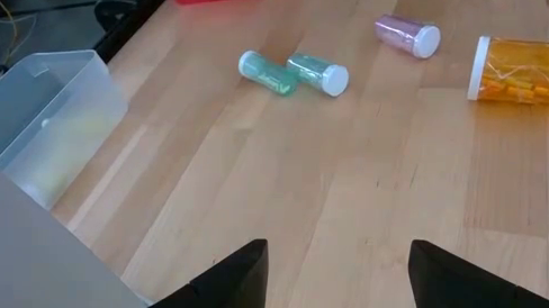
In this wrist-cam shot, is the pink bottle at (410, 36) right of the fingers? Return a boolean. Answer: True
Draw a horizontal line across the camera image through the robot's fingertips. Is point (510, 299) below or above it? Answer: Below
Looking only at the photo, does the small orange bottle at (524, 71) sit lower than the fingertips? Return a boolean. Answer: False
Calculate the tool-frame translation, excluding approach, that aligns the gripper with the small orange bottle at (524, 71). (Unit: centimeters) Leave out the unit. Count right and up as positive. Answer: (14.6, 5.4)
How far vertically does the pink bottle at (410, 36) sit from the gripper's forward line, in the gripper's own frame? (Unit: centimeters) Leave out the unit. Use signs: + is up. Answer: 8.3
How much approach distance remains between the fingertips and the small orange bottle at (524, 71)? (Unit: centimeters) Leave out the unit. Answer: 17.6
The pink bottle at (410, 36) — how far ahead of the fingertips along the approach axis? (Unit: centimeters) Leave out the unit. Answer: 26.9
